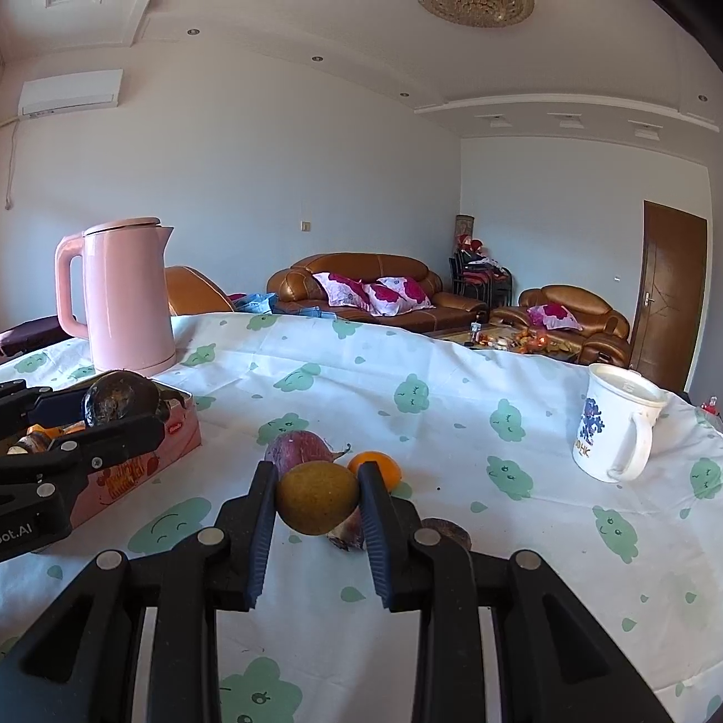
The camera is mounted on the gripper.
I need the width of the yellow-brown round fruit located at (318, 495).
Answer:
2.8 centimetres
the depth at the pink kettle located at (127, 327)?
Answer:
42.5 centimetres
